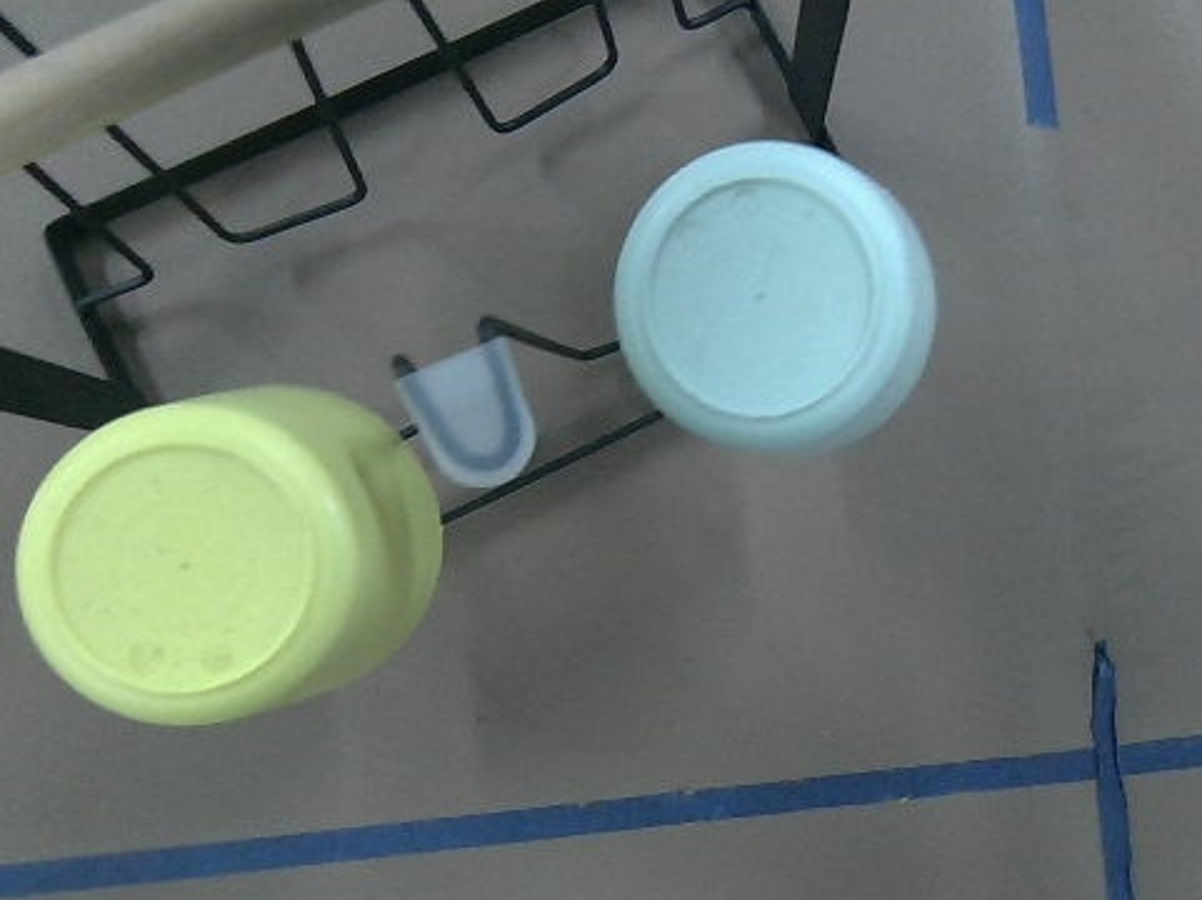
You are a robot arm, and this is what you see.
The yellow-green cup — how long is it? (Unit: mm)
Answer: 82
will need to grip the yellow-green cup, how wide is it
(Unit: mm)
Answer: 57
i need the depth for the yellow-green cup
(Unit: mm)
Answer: 206
